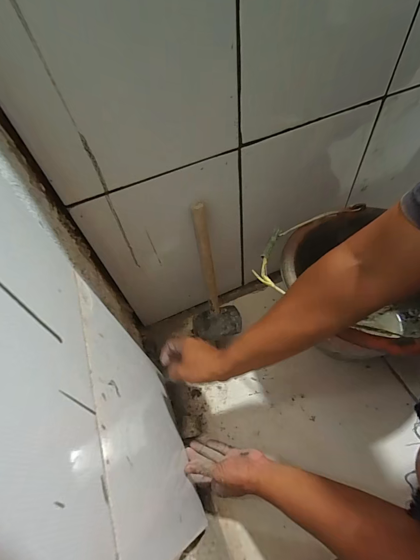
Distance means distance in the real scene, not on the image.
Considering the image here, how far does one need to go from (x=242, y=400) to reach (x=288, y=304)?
27.1 centimetres

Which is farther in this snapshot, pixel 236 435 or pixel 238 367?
pixel 236 435

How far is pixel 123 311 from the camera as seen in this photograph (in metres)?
0.53

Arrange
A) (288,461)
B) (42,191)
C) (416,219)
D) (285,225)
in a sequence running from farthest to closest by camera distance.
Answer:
(285,225)
(288,461)
(42,191)
(416,219)

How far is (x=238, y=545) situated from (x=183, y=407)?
216 millimetres

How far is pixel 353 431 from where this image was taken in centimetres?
49.9

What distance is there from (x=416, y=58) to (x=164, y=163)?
411 mm

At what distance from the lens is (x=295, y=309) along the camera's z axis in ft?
1.16

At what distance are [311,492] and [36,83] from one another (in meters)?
0.54

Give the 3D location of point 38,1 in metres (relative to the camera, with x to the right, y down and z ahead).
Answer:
(-0.146, -0.236, 0.242)

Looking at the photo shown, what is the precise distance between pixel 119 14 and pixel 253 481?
1.782 feet

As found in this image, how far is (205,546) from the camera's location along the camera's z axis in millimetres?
423

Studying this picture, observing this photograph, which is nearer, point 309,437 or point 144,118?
point 144,118

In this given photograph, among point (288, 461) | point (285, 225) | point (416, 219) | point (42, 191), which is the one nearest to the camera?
point (416, 219)

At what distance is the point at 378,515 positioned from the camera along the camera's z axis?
0.31 metres

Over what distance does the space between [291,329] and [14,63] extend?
39.2 cm

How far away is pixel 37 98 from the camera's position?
28.6cm

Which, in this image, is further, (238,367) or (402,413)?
(402,413)

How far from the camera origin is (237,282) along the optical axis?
678 millimetres

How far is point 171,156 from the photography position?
42.7cm

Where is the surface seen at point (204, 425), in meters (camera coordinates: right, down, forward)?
(-0.011, 0.266, 0.521)

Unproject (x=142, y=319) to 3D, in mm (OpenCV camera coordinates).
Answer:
(-153, 90, 646)

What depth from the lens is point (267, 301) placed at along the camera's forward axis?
0.66 m
